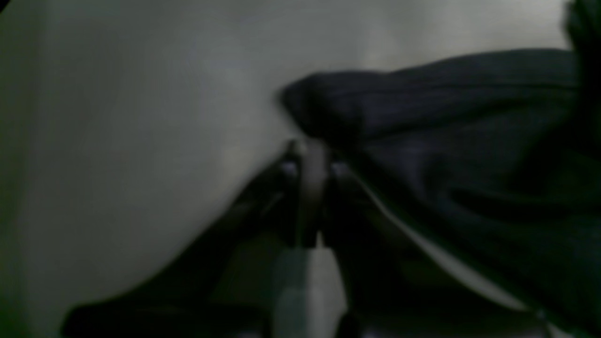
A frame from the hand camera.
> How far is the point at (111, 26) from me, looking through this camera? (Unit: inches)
Depth: 5.0 inches.
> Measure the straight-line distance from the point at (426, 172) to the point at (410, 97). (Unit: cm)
Straight line: 4.0 centimeters.
